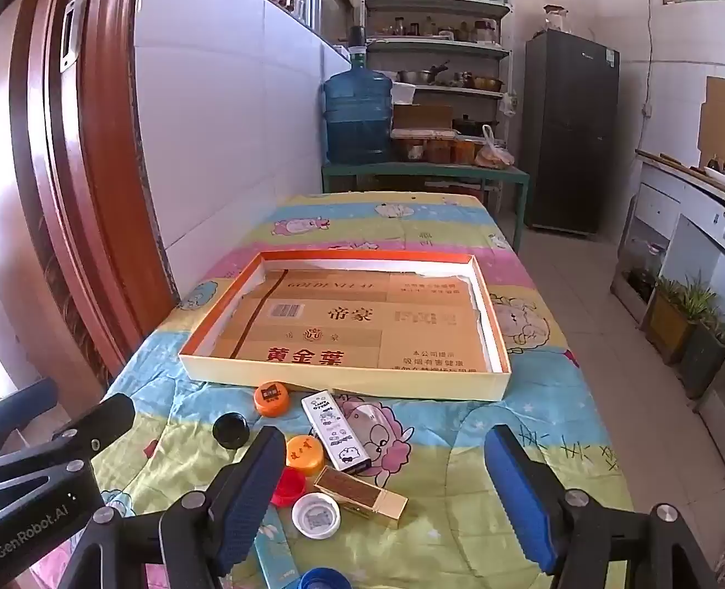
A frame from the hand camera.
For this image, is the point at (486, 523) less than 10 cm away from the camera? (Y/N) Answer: N
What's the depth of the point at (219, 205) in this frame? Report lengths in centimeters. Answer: About 55.8 cm
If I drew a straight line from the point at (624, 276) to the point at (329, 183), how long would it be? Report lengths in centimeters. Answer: About 148.2 cm
